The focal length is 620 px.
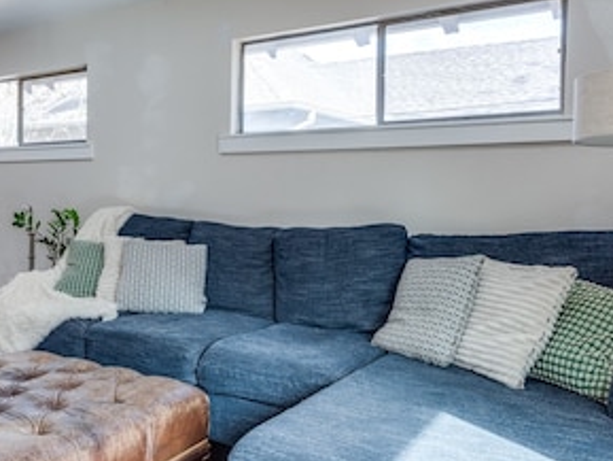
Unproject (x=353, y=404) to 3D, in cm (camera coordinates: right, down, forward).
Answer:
(12, 51, 190)

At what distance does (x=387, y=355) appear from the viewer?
2563 millimetres

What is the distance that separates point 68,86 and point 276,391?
3297 millimetres

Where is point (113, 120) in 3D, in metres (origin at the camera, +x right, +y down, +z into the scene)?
(-1.37, -0.78, 4.21)

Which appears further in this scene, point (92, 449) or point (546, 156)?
point (546, 156)

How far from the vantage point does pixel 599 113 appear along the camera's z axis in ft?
6.93

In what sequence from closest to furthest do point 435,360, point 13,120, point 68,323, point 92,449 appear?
1. point 92,449
2. point 435,360
3. point 68,323
4. point 13,120

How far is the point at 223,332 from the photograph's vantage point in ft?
9.18

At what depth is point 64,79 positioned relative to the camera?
181 inches

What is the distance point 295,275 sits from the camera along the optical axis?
3.13 metres

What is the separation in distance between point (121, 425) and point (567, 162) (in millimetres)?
2245

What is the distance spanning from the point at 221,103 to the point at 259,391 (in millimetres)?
2009

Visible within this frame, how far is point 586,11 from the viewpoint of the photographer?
290 centimetres

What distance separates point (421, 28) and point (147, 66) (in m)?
1.82

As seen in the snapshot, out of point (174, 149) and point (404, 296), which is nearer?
point (404, 296)

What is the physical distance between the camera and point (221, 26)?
3783 millimetres

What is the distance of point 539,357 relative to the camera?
7.52 ft

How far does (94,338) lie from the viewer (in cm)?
283

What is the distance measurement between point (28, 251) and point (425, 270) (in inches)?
131

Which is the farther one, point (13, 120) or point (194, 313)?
point (13, 120)

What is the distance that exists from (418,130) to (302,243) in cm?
81

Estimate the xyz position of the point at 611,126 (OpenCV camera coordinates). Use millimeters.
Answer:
(931, -328, 2085)

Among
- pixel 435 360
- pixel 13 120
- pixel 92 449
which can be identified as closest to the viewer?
pixel 92 449
